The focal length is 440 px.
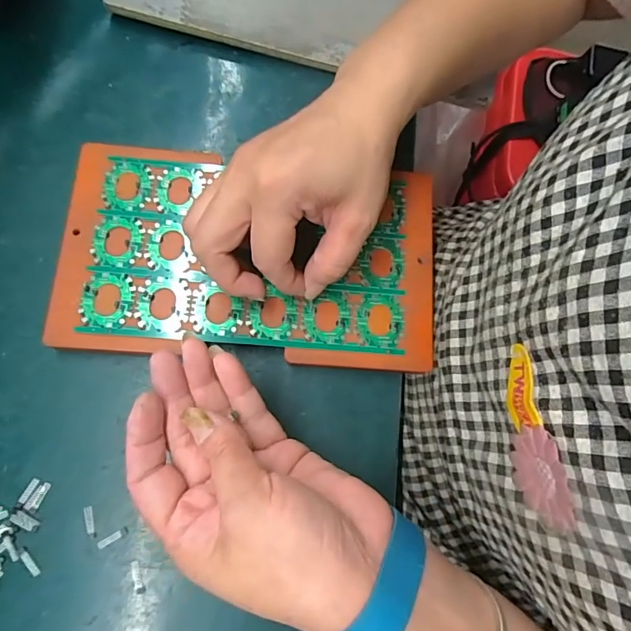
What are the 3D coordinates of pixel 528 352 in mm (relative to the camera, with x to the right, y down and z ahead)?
(89, 16, 186)

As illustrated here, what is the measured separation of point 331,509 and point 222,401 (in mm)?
76

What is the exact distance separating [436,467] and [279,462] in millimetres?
123

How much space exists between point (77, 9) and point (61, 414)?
303 millimetres

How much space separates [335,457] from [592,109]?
0.738 ft

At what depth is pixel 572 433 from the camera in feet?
0.529

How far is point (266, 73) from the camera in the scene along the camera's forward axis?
339 mm

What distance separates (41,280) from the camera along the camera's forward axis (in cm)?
29.2

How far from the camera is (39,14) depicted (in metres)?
0.330

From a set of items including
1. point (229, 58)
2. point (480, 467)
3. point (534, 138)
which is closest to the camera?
point (480, 467)

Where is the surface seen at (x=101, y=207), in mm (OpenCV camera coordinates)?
(-139, -71, 290)

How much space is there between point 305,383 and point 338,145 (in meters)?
0.147

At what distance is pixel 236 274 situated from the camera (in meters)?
0.247

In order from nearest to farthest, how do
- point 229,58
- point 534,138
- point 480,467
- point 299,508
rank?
point 299,508 < point 480,467 < point 229,58 < point 534,138

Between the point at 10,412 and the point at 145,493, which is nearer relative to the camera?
the point at 145,493

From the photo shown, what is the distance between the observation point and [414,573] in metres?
0.186

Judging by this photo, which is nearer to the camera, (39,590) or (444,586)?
(444,586)

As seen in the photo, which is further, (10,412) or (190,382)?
(10,412)

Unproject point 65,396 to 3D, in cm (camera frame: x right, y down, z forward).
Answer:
(-15.7, 5.1, 27.8)

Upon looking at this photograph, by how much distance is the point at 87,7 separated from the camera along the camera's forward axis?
13.40 inches

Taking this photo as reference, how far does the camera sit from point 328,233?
24.2 centimetres

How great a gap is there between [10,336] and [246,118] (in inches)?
8.63

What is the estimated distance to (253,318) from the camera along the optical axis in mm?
279
